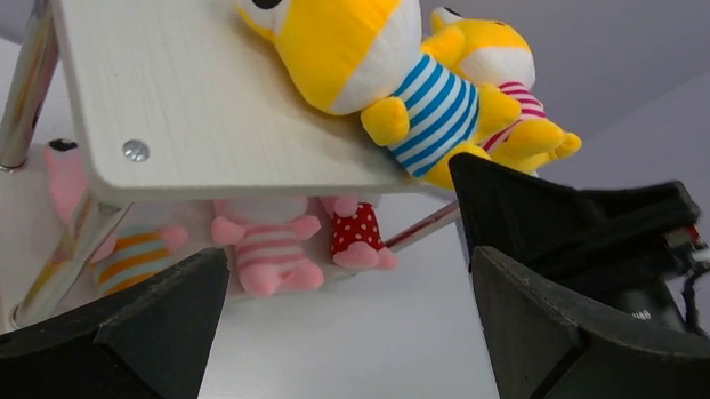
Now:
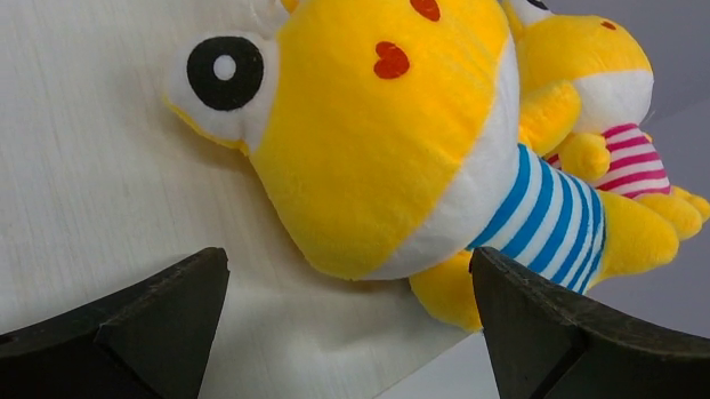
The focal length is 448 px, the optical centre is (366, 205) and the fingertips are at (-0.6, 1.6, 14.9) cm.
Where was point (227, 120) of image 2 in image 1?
[266, 14]
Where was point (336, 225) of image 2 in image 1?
[317, 65]
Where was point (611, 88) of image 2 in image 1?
[500, 56]
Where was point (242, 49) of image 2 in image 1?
out of view
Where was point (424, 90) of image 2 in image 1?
out of view
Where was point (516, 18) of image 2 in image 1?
[440, 20]
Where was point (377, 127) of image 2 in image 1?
[337, 10]
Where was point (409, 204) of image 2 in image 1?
[353, 49]
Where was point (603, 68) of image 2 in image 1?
[494, 43]
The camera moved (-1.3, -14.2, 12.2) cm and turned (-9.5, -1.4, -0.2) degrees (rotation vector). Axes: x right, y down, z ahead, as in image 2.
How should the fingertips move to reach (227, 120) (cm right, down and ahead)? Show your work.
Match in image 1: (266, 14)
Lens distortion: small
Corrected for the turn = (266, 14) rotated by (9.5, 1.4, 0.2) degrees = (270, -80)
Disparity in y = -80 − 120 = -200 px
Pixels from centre = -80 − 205 = -285 px
Depth = (focal length × move down − pixels from centre × move ahead) ÷ disparity = (448 × (-14.2) − (-285) × 12.2) ÷ (-200) = (-6361.6 − (-3477)) ÷ (-200) = -2884.6 ÷ (-200) = 14.4 cm
Right of the camera = (x − centre x) × depth ÷ focal length = (227 − 366) × 14.4 ÷ 448 = -4.5 cm
Down from the camera = (y − centre y) × depth ÷ focal length = (120 − 205) × 14.4 ÷ 448 = -2.7 cm
From the fingertips = (right, down, depth) − fingertips = (-4.5, -2.7, 14.4) − (-0.6, 1.6, 14.9) = (-3.9, -4.3, -0.5) cm
Between the fingers? no
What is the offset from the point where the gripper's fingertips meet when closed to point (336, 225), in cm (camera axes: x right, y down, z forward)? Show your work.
Match in image 1: (317, 65)
Lens distortion: small
Corrected for the turn = (317, 65) rotated by (9.5, 1.4, 0.2) degrees = (326, -22)
Disparity in y = -22 − 225 = -247 px
Pixels from centre = -22 − 205 = -227 px
Depth = (focal length × move down − pixels from centre × move ahead) ÷ disparity = (448 × (-14.2) − (-227) × 12.2) ÷ (-247) = (-6361.6 − (-2769.4)) ÷ (-247) = -3592.2 ÷ (-247) = 14.5 cm
Right of the camera = (x − centre x) × depth ÷ focal length = (336 − 366) × 14.5 ÷ 448 = -1.0 cm
Down from the camera = (y − centre y) × depth ÷ focal length = (225 − 205) × 14.5 ÷ 448 = 0.6 cm
From the fingertips = (right, down, depth) − fingertips = (-1.0, 0.6, 14.5) − (-0.6, 1.6, 14.9) = (-0.4, -1.0, -0.4) cm
Between the fingers? yes
